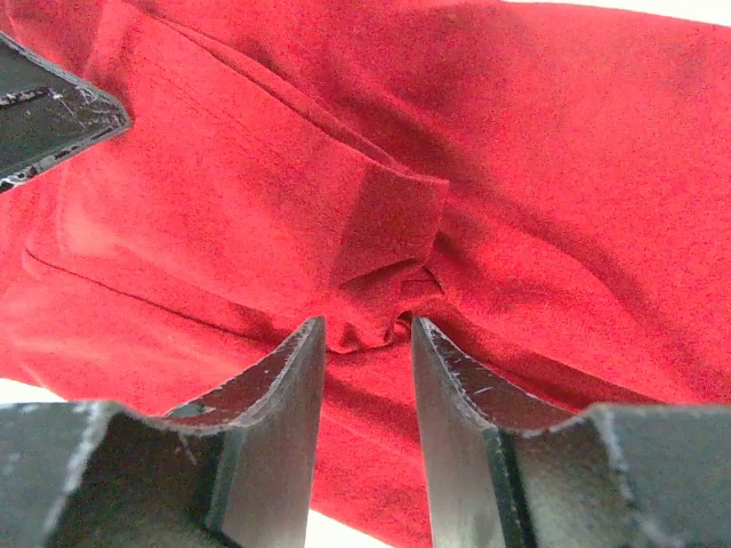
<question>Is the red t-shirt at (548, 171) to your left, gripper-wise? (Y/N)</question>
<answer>N</answer>
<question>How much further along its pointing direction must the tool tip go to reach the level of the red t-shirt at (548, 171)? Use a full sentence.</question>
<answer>The fingertips would draw level with the red t-shirt at (548, 171) after a forward move of 5.3 cm.</answer>
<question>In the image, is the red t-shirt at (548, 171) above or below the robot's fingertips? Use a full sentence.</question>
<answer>In the image, the red t-shirt at (548, 171) is above the robot's fingertips.</answer>
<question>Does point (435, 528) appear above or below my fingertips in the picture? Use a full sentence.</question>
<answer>Point (435, 528) appears below the fingertips in the picture.</answer>
